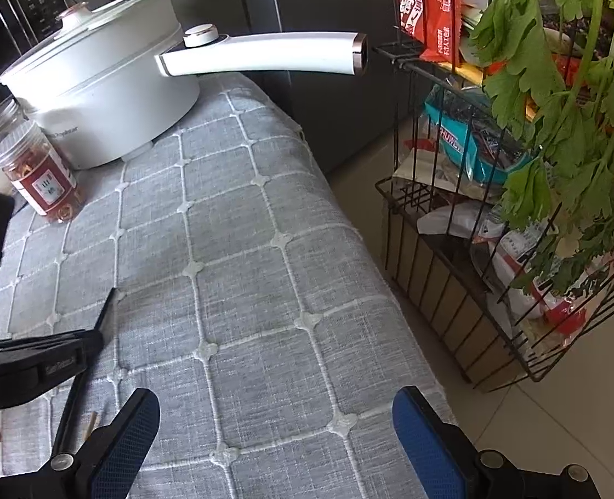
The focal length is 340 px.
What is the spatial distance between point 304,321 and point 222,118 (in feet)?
0.91

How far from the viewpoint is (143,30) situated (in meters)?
0.27

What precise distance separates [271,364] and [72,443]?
0.16 m

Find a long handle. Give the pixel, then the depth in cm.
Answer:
(265, 55), 27.3 cm

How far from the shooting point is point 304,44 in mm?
259

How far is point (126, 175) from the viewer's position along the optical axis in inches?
13.16

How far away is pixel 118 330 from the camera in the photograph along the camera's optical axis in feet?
0.73

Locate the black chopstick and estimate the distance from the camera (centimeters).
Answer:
[107,307], 23.6 centimeters

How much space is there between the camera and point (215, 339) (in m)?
0.21

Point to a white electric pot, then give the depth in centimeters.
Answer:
(100, 91), 27.3 centimeters

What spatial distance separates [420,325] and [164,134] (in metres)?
0.45

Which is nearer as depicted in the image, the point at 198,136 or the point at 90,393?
the point at 90,393

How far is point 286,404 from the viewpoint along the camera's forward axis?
181 millimetres

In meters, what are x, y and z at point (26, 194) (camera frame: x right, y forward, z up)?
(-0.285, 0.259, 0.071)

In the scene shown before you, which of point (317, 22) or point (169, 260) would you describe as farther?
point (317, 22)

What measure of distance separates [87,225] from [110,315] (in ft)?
0.41

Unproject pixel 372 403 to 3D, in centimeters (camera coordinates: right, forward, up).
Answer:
(3.9, 17.4, -8.5)

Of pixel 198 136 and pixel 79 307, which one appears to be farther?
pixel 198 136

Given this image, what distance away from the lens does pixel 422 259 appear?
0.40m

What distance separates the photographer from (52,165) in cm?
26.7
